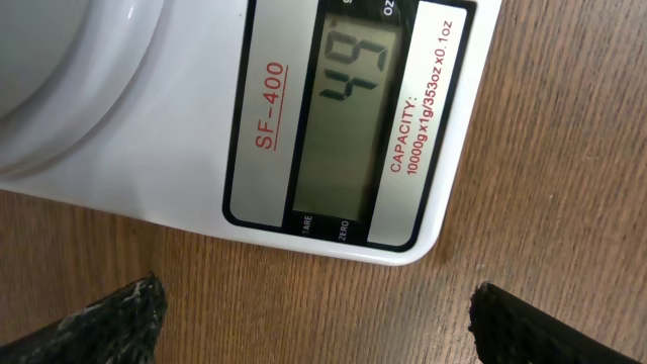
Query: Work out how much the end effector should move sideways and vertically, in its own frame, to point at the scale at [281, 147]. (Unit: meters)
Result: Left: 0.011 meters; up: 0.042 meters
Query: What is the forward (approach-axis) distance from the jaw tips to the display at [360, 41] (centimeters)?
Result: 2.0 centimeters
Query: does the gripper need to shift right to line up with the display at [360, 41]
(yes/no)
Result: Yes
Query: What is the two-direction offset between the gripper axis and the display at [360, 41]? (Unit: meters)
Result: Right: 0.010 meters; up: 0.068 meters
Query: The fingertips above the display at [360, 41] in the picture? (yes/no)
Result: No
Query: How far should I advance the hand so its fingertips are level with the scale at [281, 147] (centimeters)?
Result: 1.3 centimeters
